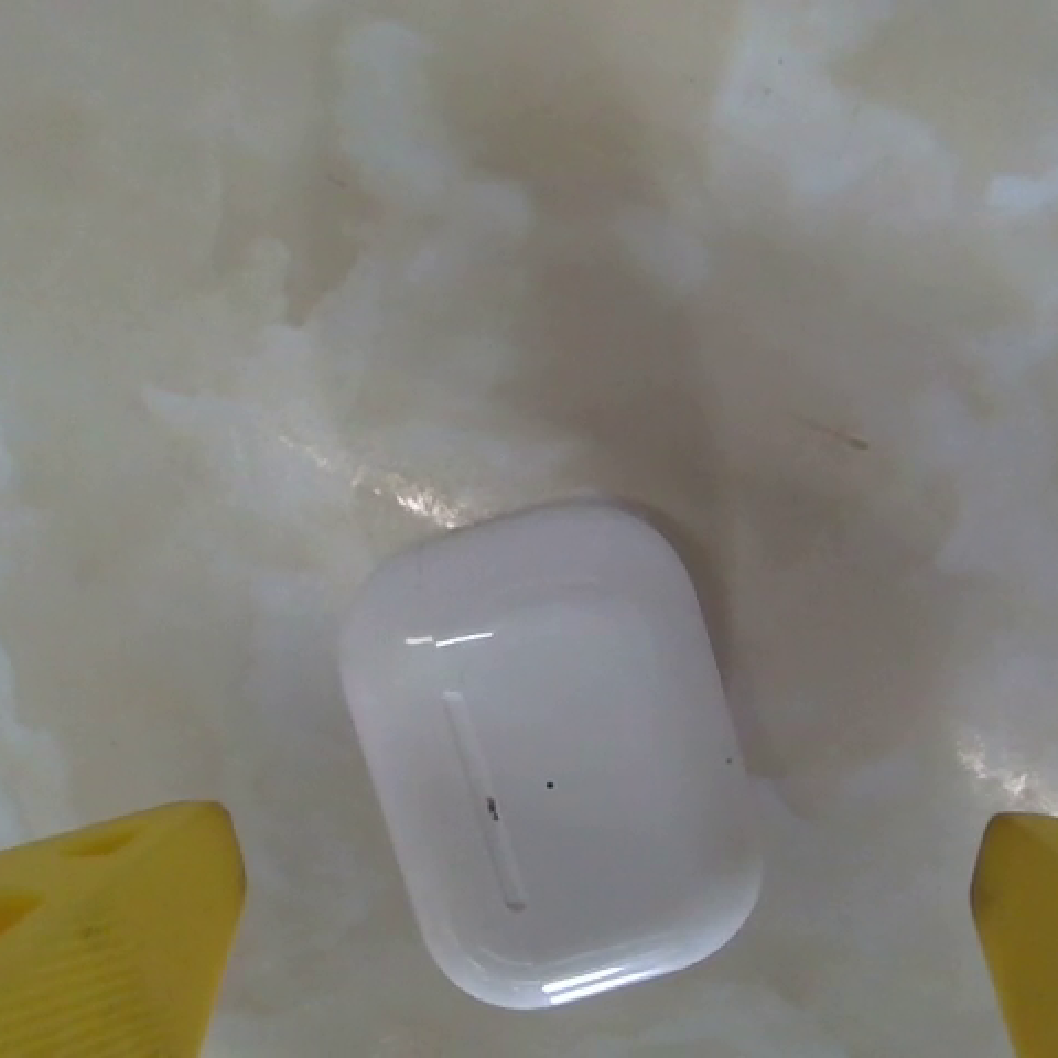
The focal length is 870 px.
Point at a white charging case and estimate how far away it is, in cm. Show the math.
Location: (534, 693)
Edge pixels: (485, 525), (621, 984)
Size in pixels = √((621 − 485)² + (984 − 525)²) = 479 px
Real size ≈ 5.8 cm
Distance = focal length × real size ÷ size in pixels = 870 × 5.8 ÷ 479 = 10.5 cm
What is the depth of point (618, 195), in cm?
11.4
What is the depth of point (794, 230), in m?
0.113
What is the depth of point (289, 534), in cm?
11.9
